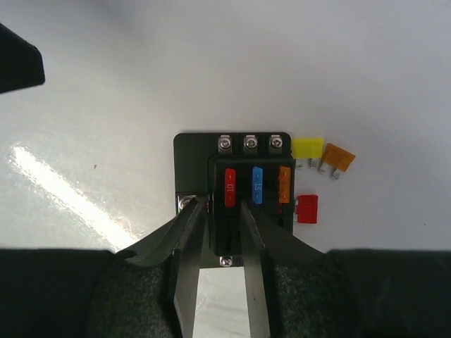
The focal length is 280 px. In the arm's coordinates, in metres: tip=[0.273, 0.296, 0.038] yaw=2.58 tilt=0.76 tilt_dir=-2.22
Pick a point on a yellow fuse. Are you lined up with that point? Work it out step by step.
Yellow fuse: pixel (306, 148)
Spot straight below the gripper: (216, 202)
Gap right in the picture ≈ 0.055 m
Gap up in the picture ≈ 0.029 m
Picture right, in the arm's axes = (cos(yaw), sin(yaw)) = (cos(2.58), sin(2.58)) = (-0.846, 0.533)
Picture up, in the arm's axes = (-sin(yaw), cos(yaw)) = (-0.533, -0.846)
Move = gap right * picture right + gap up * picture up = 0.055 * (-0.846, 0.533) + 0.029 * (-0.533, -0.846) = (-0.062, 0.005) m
Target = tip + move = (0.273, 0.296) + (-0.062, 0.005) = (0.211, 0.301) m
Distance to move = sqrt((-0.062)^2 + 0.005^2) = 0.062 m
Lined up (within 0.02 m)? 0.062 >= 0.02, so no
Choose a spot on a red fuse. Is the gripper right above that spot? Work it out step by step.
Red fuse: pixel (307, 202)
Spot straight below the gripper: (216, 202)
Gap right in the picture ≈ 0.058 m
Gap up in the picture ≈ -0.005 m
Picture right, in the arm's axes = (cos(yaw), sin(yaw)) = (cos(2.58), sin(2.58)) = (-0.846, 0.533)
Picture up, in the arm's axes = (-sin(yaw), cos(yaw)) = (-0.533, -0.846)
Move = gap right * picture right + gap up * picture up = 0.058 * (-0.846, 0.533) + (-0.005) * (-0.533, -0.846) = (-0.046, 0.035) m
Target = tip + move = (0.273, 0.296) + (-0.046, 0.035) = (0.227, 0.331) m
Distance to move = sqrt((-0.046)^2 + 0.035^2) = 0.058 m
Lined up (within 0.02 m)? 0.058 >= 0.02, so no
